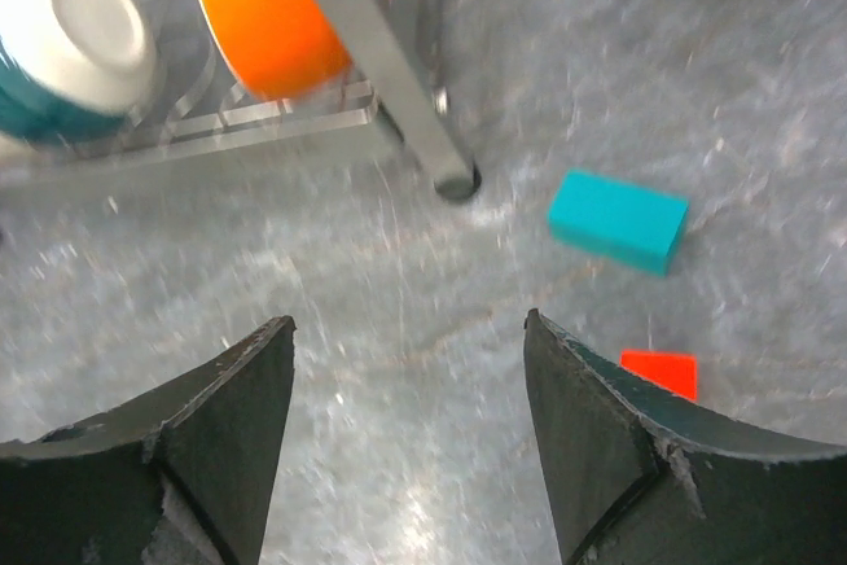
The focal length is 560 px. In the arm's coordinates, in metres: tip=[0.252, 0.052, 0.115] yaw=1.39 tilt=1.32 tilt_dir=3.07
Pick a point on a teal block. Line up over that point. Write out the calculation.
Teal block: pixel (613, 218)
Where the gripper would land: (505, 395)
Error right in the picture ≈ 0.054 m
Error up in the picture ≈ 0.062 m
Picture right, in the arm's axes = (cos(yaw), sin(yaw)) = (cos(1.39), sin(1.39)) = (0.180, 0.984)
Picture up, in the arm's axes = (-sin(yaw), cos(yaw)) = (-0.984, 0.180)
Move = error right × picture right + error up × picture up = 0.054 × (0.180, 0.984) + 0.062 × (-0.984, 0.180) = (-0.051, 0.064) m
Goal = tip + move = (0.252, 0.052) + (-0.051, 0.064) = (0.201, 0.116) m
Distance to move = √((-0.051)² + 0.064²) = 0.082 m
Lined up before moving (within 0.02 m)? 0.082 ≥ 0.02, so no
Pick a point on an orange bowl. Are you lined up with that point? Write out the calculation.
Orange bowl: pixel (281, 48)
Where the gripper would land: (505, 395)
Error right in the picture ≈ -0.062 m
Error up in the picture ≈ 0.129 m
Picture right, in the arm's axes = (cos(yaw), sin(yaw)) = (cos(1.39), sin(1.39)) = (0.180, 0.984)
Picture up, in the arm's axes = (-sin(yaw), cos(yaw)) = (-0.984, 0.180)
Move = error right × picture right + error up × picture up = -0.062 × (0.180, 0.984) + 0.129 × (-0.984, 0.180) = (-0.138, -0.038) m
Goal = tip + move = (0.252, 0.052) + (-0.138, -0.038) = (0.114, 0.014) m
Distance to move = √((-0.138)² + (-0.038)²) = 0.143 m
Lined up (within 0.02 m)? 0.143 ≥ 0.02, so no
